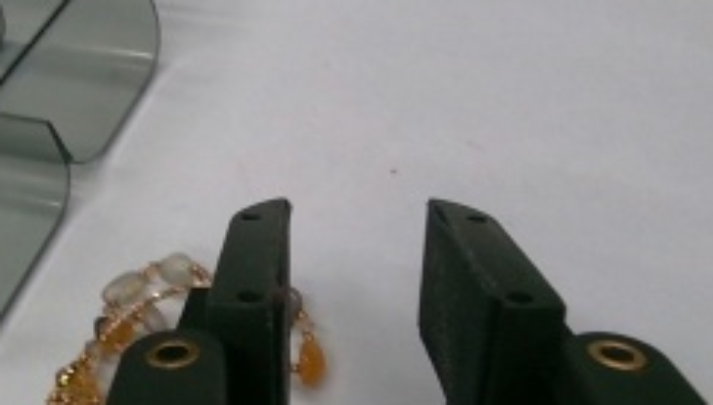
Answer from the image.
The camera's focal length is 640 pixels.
Input: What distance is pixel column 368, row 286 from the camera at?
Output: Approx. 6.1 inches.
Input: Find the distance between pixel column 154, row 391 and the camera.
Output: Approx. 2.5 inches.
Input: Pixel column 382, row 22: less than 10 inches from camera? (yes/no)
Output: Yes.
